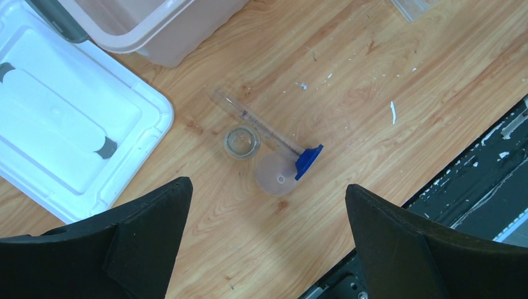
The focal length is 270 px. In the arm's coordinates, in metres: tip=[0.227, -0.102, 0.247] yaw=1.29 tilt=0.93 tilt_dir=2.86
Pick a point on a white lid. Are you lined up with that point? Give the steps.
White lid: pixel (81, 110)
Where the gripper would land if lowered vertically: (269, 174)
Error right in the image ≈ -0.269 m
Error up in the image ≈ 0.085 m
Image right, in the arm's axes = (cos(yaw), sin(yaw)) = (cos(1.29), sin(1.29)) = (0.277, 0.961)
Image up, in the arm's axes = (-sin(yaw), cos(yaw)) = (-0.961, 0.277)
Move = error right * image right + error up * image up = -0.269 * (0.277, 0.961) + 0.085 * (-0.961, 0.277) = (-0.156, -0.235) m
Target = tip + move = (0.227, -0.102) + (-0.156, -0.235) = (0.071, -0.337) m
Distance to move = sqrt((-0.156)^2 + (-0.235)^2) = 0.282 m
Lined up (within 0.02 m)? 0.282 >= 0.02, so no
